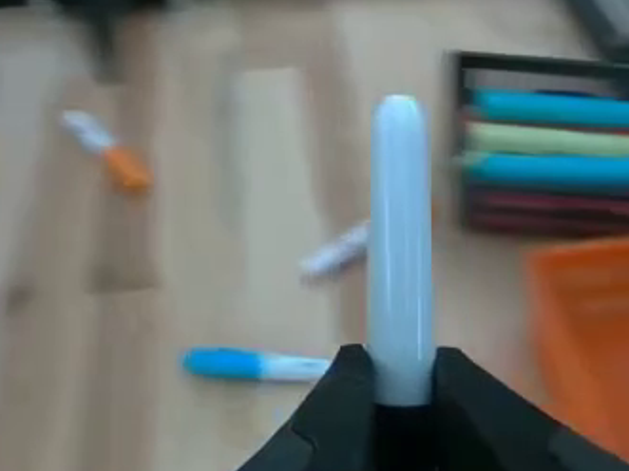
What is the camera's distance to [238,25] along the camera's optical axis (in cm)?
48.8

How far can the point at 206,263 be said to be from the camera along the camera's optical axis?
0.345 meters

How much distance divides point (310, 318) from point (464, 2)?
325mm

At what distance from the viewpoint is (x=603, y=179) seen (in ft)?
1.103

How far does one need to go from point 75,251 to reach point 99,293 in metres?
0.034

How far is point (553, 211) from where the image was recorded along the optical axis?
12.84 inches

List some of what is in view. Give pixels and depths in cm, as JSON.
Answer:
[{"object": "pale marker", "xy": [396, 244], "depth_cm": 10.2}]

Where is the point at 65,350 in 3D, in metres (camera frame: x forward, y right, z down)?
(0.311, -0.124, 0.058)

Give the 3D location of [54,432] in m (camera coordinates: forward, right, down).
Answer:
(0.284, -0.119, 0.091)

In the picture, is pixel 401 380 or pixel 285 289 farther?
pixel 285 289

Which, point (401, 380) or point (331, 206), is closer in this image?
point (401, 380)

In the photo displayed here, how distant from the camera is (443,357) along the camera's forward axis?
9.8 cm

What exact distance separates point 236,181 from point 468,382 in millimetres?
309

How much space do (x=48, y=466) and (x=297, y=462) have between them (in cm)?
25.2

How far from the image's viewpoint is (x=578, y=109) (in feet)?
1.218

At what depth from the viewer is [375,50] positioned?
1.536ft

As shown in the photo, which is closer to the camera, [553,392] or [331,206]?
[553,392]

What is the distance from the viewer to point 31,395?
0.971ft
